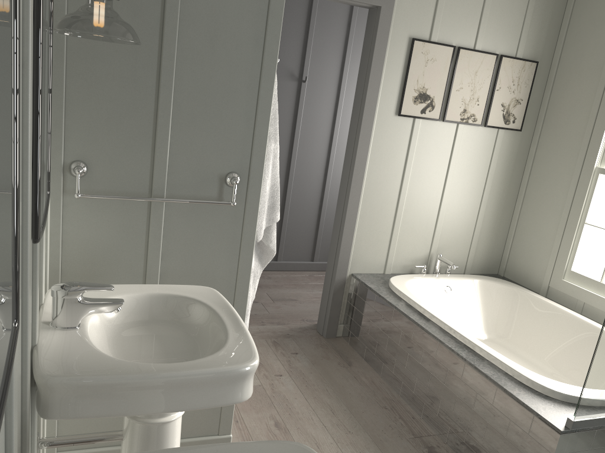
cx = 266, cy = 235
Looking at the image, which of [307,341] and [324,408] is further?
[307,341]

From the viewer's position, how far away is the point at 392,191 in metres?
3.41

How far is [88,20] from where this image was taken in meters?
1.34

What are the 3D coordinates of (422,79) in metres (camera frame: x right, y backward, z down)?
(0.97, -3.23, -0.96)

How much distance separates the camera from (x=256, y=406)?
8.79ft

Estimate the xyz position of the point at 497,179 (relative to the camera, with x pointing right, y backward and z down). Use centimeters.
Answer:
(162, -366, -39)

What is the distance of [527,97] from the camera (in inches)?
139

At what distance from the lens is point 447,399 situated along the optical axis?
2576mm

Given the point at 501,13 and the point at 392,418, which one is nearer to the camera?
the point at 392,418

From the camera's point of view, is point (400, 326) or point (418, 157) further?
point (418, 157)

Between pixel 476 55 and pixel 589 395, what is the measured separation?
2215 millimetres

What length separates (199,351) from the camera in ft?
4.86

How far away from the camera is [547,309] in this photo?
130 inches

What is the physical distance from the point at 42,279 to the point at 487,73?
3.04 metres

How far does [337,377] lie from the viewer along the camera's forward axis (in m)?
3.06

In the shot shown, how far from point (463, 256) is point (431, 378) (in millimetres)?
1347

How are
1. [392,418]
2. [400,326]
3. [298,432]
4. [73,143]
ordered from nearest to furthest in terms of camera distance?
[73,143], [298,432], [392,418], [400,326]

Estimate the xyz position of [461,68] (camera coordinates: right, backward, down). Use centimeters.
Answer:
(123, -330, -105)

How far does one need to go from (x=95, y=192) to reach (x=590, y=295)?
2.98 metres

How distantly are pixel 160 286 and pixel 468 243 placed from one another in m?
2.71

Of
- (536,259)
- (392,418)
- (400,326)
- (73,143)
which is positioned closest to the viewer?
(73,143)

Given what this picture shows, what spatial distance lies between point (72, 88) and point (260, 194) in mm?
758

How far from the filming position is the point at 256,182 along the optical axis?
78.3 inches
